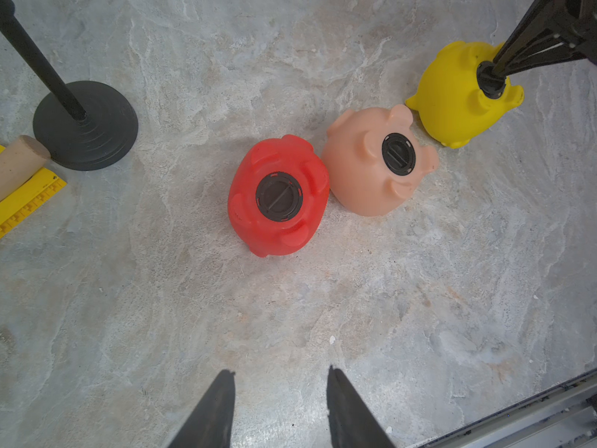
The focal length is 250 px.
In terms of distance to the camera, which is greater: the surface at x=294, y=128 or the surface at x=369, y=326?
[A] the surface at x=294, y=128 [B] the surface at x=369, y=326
A
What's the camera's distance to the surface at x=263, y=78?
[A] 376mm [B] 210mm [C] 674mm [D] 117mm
A
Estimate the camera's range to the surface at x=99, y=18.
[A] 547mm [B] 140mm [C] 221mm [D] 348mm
D
